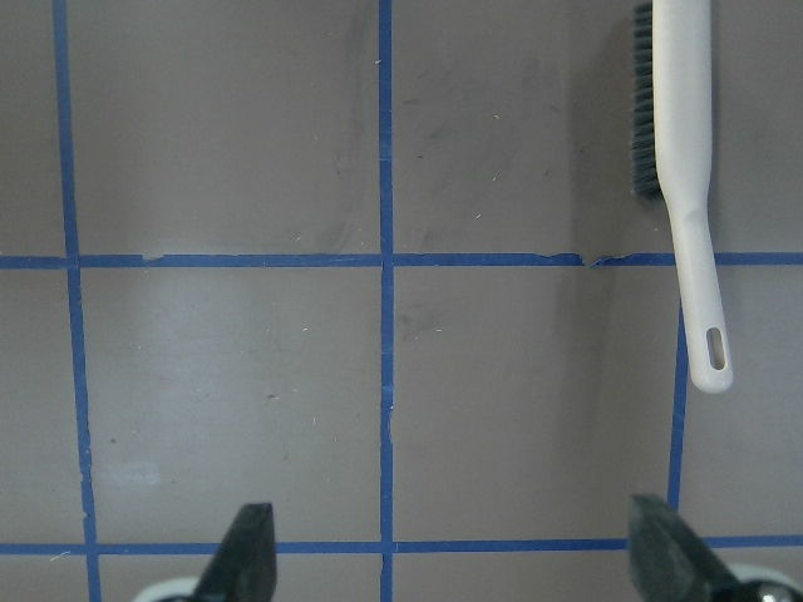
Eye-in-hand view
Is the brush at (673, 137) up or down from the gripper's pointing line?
up
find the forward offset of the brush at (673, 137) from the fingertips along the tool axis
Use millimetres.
244
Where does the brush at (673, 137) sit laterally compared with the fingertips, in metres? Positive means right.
0.165
